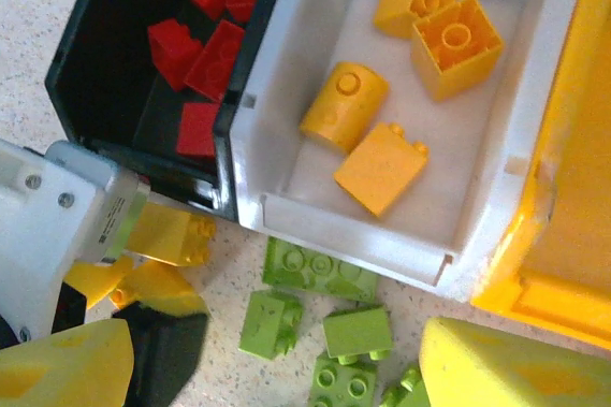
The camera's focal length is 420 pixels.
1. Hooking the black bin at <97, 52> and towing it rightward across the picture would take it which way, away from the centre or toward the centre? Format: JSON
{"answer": "toward the centre"}
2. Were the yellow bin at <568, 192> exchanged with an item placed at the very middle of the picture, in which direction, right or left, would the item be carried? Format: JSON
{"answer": "right"}
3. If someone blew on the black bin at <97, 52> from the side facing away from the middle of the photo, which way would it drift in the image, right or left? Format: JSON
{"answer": "right"}
